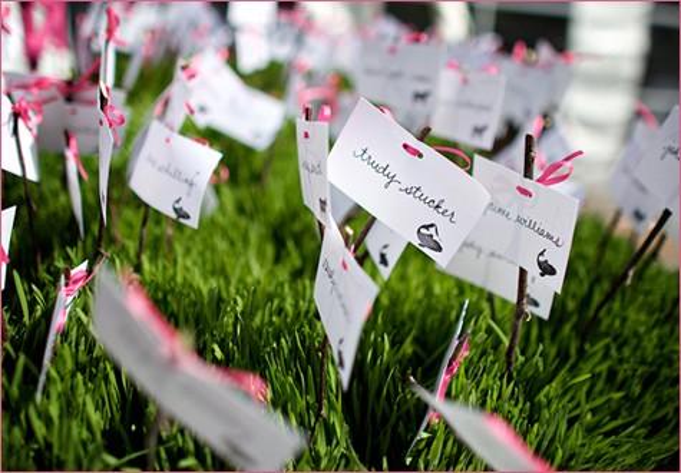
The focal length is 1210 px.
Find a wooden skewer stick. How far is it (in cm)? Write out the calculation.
Pixel: (521, 273)
Edges: (512, 373), (529, 135)
Apparent size = sqrt((529 - 512)^2 + (373 - 135)^2) = 239 px
Actual size: about 13.5 cm
Depth = focal length * actual size / apparent size = 1210 * 13.5 / 239 = 68.3 cm
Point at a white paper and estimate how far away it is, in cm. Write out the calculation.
Pixel: (405, 184)
Edges: (341, 132), (466, 234)
Apparent size = sqrt((466 - 341)^2 + (234 - 132)^2) = 161 px
Actual size: about 8.5 cm
Depth = focal length * actual size / apparent size = 1210 * 8.5 / 161 = 63.9 cm
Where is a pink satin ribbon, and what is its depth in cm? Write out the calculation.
Pixel: (450, 376)
Edges: (429, 420), (466, 337)
Apparent size = sqrt((466 - 429)^2 + (420 - 337)^2) = 91 px
Actual size: about 4.9 cm
Depth = focal length * actual size / apparent size = 1210 * 4.9 / 91 = 65.2 cm
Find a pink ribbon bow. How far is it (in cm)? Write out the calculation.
Pixel: (75, 154)
Edges: (66, 132), (85, 179)
Apparent size = sqrt((85 - 66)^2 + (179 - 132)^2) = 51 px
Actual size: about 3.2 cm
Depth = focal length * actual size / apparent size = 1210 * 3.2 / 51 = 75.9 cm
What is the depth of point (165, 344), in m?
0.50
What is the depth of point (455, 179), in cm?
63.3
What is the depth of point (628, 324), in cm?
81.1
